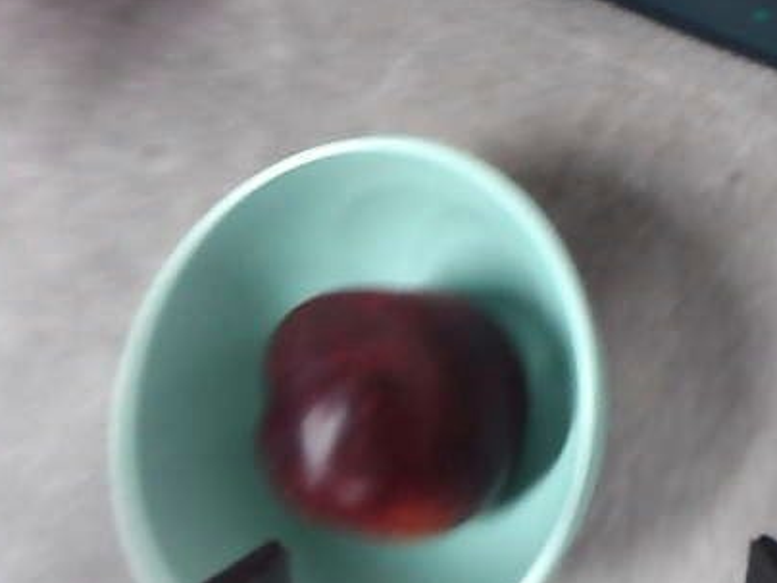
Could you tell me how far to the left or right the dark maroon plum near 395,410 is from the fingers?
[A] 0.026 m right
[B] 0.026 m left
B
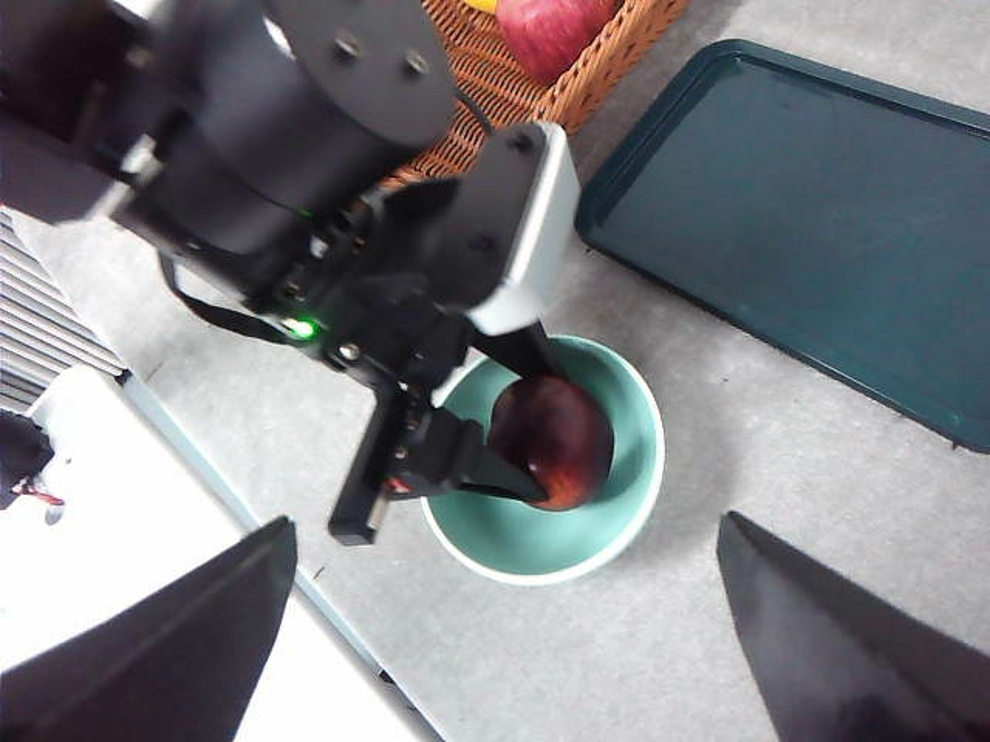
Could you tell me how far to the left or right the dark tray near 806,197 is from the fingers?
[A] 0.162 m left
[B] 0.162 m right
B
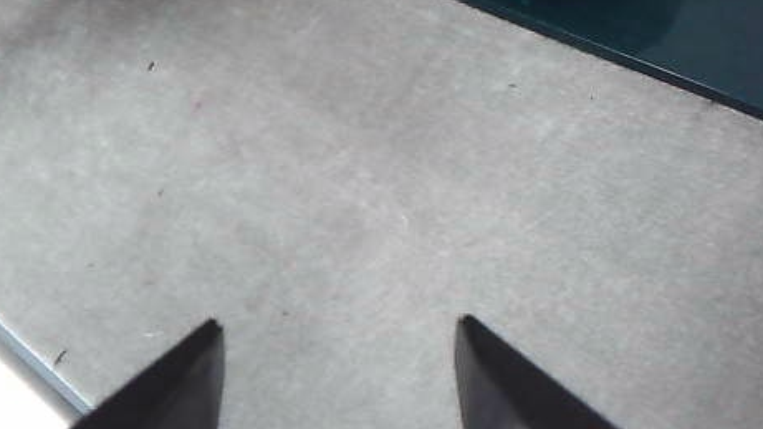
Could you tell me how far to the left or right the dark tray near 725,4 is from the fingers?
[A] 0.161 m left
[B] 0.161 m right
B
